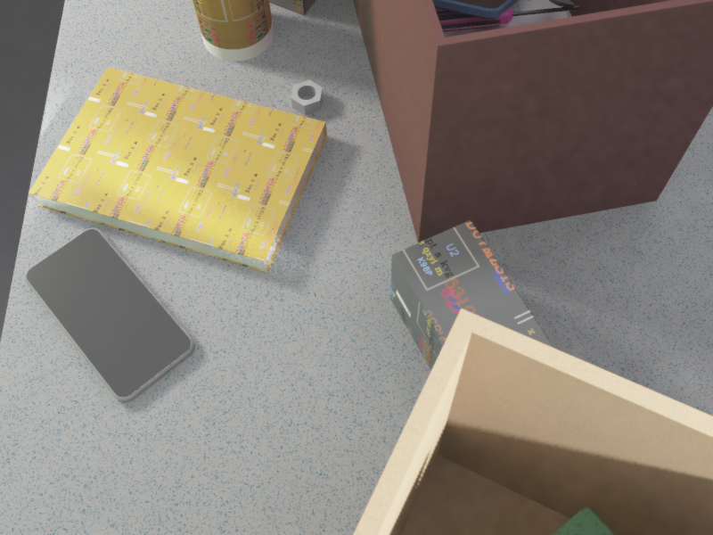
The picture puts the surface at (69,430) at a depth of 55.0 cm.
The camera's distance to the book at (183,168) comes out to 63.0 cm.
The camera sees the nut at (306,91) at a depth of 68.3 cm.
